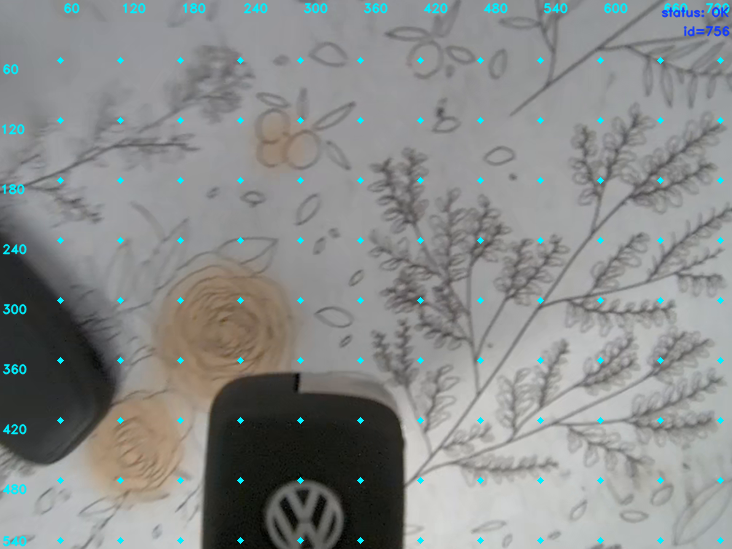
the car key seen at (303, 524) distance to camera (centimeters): 7
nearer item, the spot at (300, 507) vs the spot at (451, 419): spot at (300, 507)
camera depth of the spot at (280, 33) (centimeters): 13
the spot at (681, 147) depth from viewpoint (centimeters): 14
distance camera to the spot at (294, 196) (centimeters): 13
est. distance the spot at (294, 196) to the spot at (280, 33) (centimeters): 4
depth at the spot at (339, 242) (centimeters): 13
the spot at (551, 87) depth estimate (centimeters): 13
